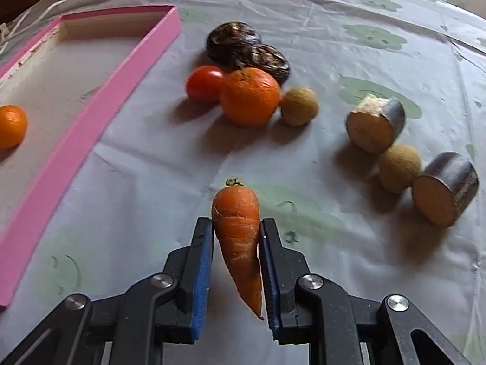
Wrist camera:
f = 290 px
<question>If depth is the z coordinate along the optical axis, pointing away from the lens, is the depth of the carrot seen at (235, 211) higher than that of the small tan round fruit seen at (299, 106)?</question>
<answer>no</answer>
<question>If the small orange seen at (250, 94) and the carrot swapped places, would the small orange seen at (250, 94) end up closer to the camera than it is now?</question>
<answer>yes</answer>
